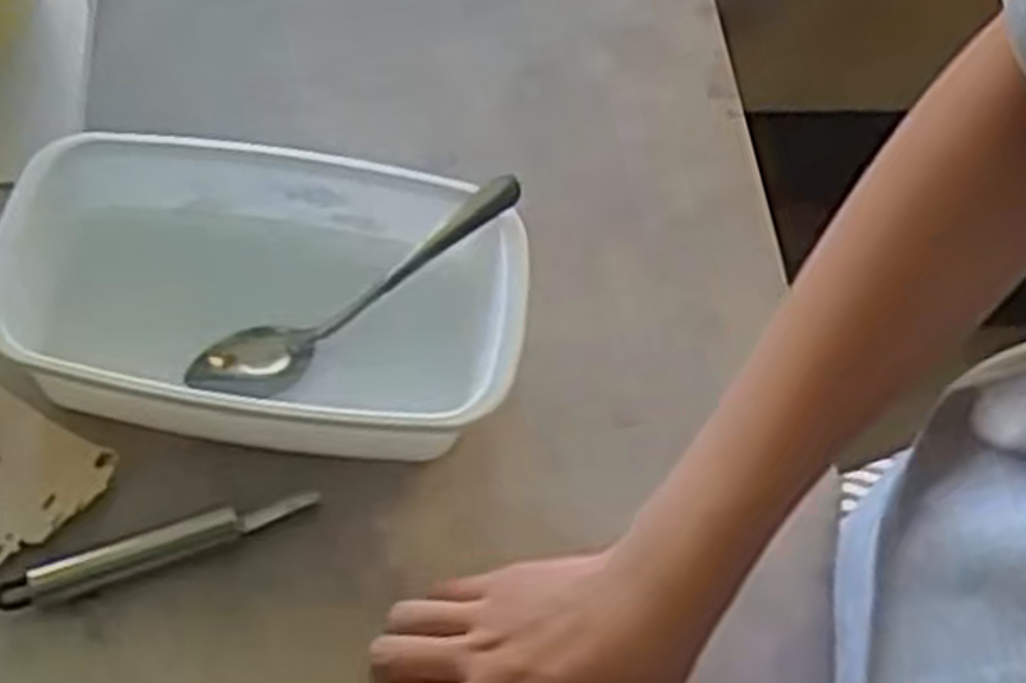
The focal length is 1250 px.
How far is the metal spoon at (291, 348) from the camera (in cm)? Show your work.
Edge pixels: (187, 387), (521, 192)
True size across the line of sight ≈ 17.5 cm
Size in pixels = sqrt((521 - 187)^2 + (387 - 192)^2) = 387 px
Depth = focal length * true size / size in pixels = 1250 * 17.5 / 387 = 56.5 cm
